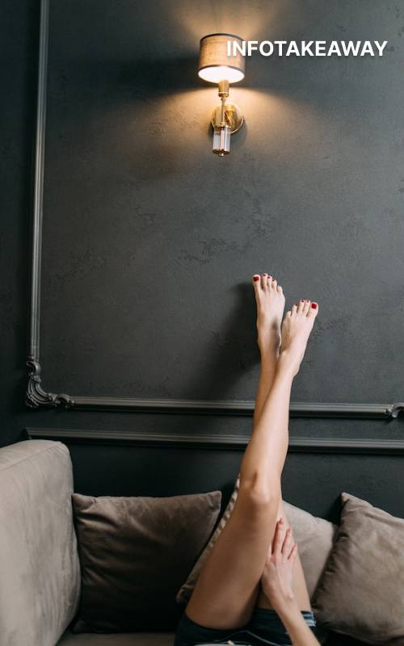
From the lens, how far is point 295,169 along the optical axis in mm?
2428

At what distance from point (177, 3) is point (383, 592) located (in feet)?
6.83

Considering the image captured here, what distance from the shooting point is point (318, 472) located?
2.41 meters

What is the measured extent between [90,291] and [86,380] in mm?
318

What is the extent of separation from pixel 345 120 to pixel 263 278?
2.04 feet

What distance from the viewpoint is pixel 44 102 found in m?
2.48

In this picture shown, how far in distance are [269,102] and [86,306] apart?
0.97 m

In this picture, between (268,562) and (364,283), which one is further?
(364,283)

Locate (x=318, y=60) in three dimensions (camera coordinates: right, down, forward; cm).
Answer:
(41, -92, 242)

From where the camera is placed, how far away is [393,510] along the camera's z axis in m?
2.39

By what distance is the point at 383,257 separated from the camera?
2.40 m

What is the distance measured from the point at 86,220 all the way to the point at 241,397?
2.76 ft

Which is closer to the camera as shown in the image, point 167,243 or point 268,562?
point 268,562

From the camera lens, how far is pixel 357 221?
7.90 feet

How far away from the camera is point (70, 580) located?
2.13 metres

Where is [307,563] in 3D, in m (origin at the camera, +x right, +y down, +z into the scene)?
(0.34, 0.77, 2.22)

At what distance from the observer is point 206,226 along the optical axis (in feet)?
8.03

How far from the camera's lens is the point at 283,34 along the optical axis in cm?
242

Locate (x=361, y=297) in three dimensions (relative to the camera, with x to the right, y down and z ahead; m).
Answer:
(0.55, -0.09, 2.40)

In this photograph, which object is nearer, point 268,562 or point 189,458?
point 268,562

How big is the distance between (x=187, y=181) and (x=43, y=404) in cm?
94
